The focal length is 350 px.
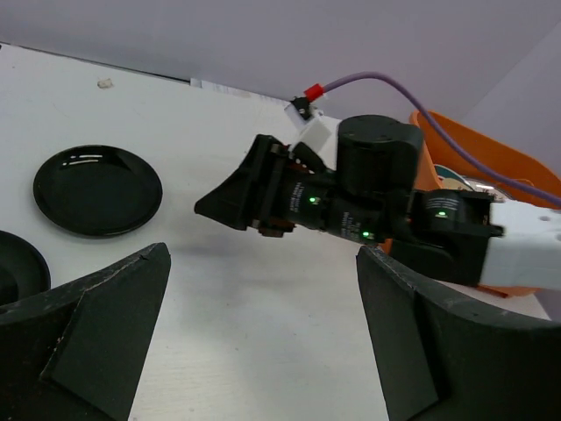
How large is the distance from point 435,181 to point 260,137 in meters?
0.285

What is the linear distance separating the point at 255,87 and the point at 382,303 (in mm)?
725

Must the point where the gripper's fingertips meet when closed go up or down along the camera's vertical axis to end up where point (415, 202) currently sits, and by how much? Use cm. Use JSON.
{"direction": "up", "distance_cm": 2.8}

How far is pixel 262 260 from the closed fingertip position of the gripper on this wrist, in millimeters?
348

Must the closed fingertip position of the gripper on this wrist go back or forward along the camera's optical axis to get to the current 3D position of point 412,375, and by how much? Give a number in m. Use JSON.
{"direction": "back", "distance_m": 0.059}

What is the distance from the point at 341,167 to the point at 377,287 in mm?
183

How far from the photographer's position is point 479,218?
289mm

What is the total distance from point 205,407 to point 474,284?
0.940 ft

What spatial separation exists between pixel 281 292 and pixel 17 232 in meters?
0.326

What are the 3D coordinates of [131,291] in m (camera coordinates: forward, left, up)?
(0.111, 0.046, -0.025)

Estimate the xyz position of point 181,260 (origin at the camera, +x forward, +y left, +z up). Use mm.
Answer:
(444, 118, -61)

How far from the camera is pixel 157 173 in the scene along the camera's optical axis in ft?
1.685

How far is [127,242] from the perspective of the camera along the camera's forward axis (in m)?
0.430

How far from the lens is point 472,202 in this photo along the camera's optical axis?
0.991ft

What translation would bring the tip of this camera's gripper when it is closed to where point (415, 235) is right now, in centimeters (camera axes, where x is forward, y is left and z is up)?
(14.0, -12.4, -0.2)

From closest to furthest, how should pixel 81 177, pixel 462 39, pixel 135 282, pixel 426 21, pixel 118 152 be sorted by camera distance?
1. pixel 135 282
2. pixel 81 177
3. pixel 118 152
4. pixel 426 21
5. pixel 462 39

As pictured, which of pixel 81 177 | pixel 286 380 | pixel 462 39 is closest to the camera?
pixel 286 380

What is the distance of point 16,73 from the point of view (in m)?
0.524

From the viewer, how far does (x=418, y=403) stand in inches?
3.41

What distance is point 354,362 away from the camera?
45.3cm

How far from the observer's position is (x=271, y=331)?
1.426 feet

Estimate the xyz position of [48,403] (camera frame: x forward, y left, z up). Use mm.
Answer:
(75, 50, -42)

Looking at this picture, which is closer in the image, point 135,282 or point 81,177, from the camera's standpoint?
point 135,282

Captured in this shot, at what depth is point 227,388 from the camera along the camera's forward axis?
37.4 centimetres

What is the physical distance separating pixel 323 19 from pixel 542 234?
1.900ft

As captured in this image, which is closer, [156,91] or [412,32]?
[156,91]
